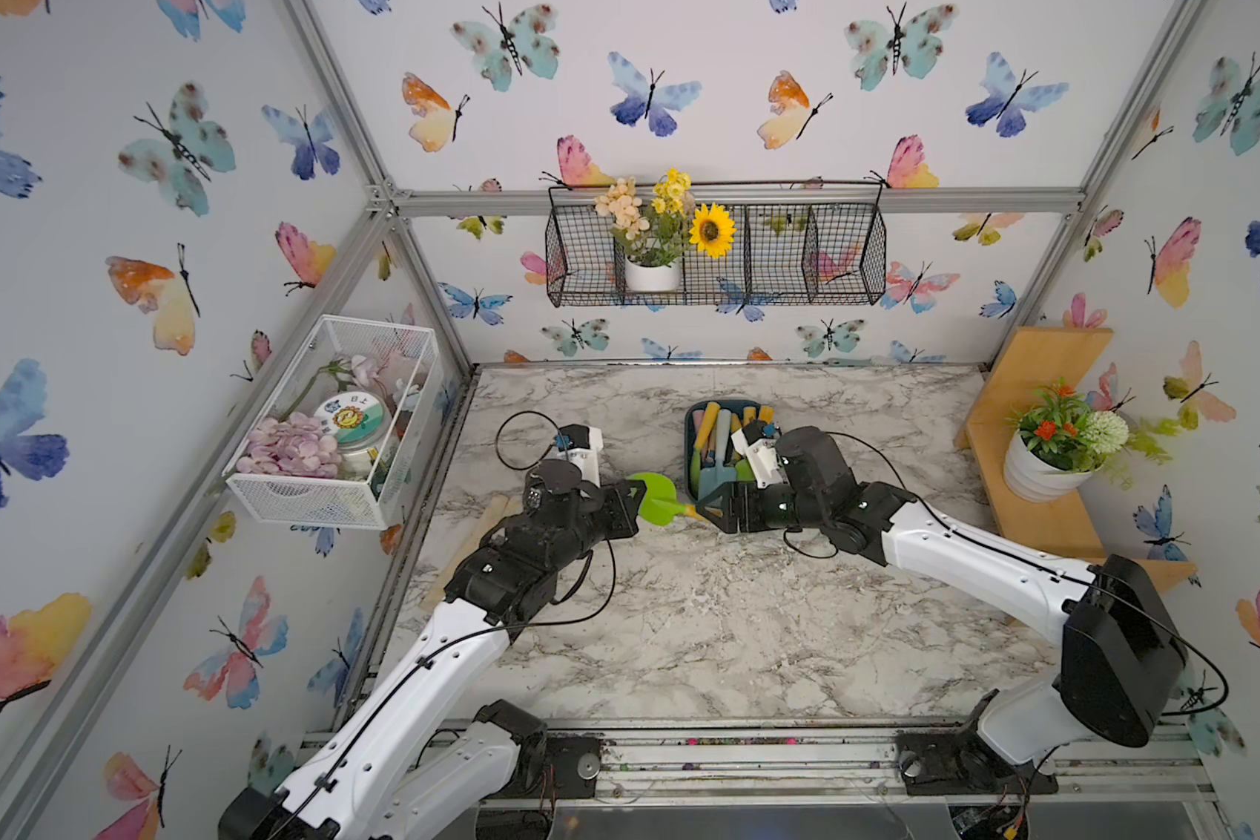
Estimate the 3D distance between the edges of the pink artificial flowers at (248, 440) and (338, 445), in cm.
8.4
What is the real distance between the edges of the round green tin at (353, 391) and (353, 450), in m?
0.08
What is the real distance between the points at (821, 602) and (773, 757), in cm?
23.5
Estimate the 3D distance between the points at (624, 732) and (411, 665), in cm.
42.6
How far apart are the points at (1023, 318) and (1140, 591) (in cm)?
83.0
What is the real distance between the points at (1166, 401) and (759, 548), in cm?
64.0
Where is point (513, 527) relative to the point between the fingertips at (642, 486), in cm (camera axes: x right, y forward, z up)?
-10.8, -20.0, -1.8
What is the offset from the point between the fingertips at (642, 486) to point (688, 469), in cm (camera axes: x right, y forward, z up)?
5.6, 23.0, 0.3
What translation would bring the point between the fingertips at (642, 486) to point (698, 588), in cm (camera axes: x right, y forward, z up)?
7.6, 15.3, -18.5
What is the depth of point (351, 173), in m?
0.88
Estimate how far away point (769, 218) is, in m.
0.96
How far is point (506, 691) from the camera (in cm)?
82.2
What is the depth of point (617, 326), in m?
1.20
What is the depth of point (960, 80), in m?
0.84
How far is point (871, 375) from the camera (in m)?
1.23
